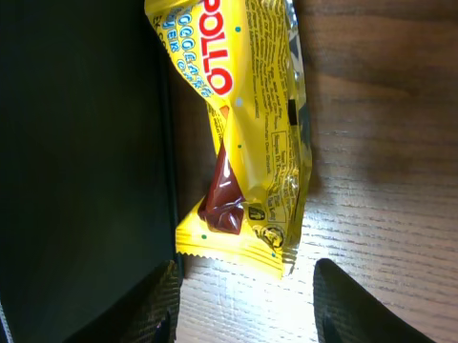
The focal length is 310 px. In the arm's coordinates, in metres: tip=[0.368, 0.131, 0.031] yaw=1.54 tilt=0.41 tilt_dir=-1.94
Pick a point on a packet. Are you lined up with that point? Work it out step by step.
Packet: at (229, 38)
Spot straight below the gripper: (259, 255)
Gap right in the image: about -0.009 m
Gap up in the image: about 0.072 m
Image right, in the arm's axes = (cos(yaw), sin(yaw)) = (cos(1.54), sin(1.54)) = (0.031, 1.000)
Image up, in the arm's axes = (-sin(yaw), cos(yaw)) = (-1.000, 0.031)
Move = gap right * image right + gap up * image up = -0.009 * (0.031, 1.000) + 0.072 * (-1.000, 0.031) = (-0.072, -0.007) m
New position = tip + move = (0.368, 0.131) + (-0.072, -0.007) = (0.296, 0.124) m
Length of the move = sqrt((-0.072)^2 + (-0.007)^2) = 0.072 m
Lined up (within 0.02 m)? 0.072 >= 0.02, so no
